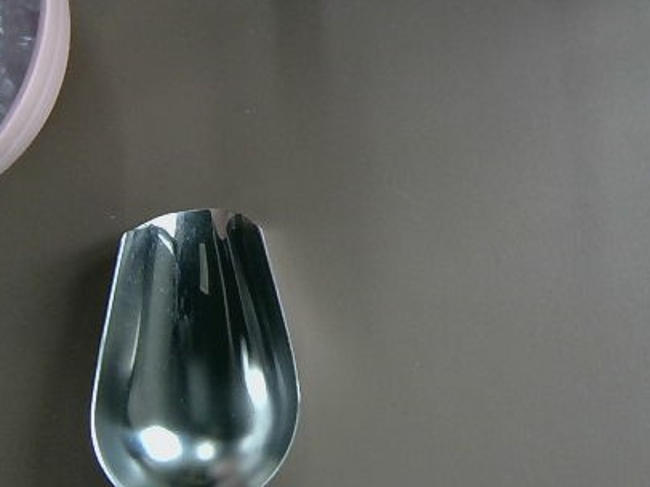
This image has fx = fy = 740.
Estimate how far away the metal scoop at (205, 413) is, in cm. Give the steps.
True size ≈ 9.9 cm
Edge pixels: (90, 413), (298, 413)
Size in pixels = 298 − 90 = 208 px
Distance from the camera = focal length × true size / size in pixels = 740 × 9.9 / 208 = 35.2 cm
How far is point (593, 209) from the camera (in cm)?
39.9
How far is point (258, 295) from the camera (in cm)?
37.1
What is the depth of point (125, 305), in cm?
36.3
